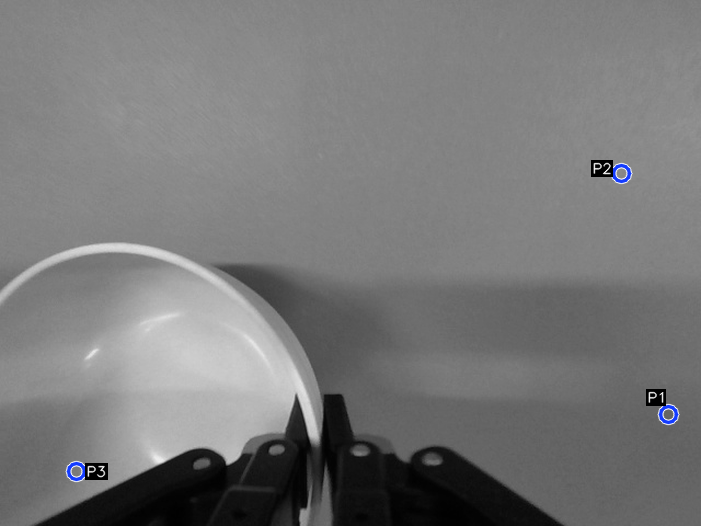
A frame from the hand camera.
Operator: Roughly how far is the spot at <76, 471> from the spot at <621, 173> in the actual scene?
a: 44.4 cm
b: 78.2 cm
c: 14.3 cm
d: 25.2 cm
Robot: d
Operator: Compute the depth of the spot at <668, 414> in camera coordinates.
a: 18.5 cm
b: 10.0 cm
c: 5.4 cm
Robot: a
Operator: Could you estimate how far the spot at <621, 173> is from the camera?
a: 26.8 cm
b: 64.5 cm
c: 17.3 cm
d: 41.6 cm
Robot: c
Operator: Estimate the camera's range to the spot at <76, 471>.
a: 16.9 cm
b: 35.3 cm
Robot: a
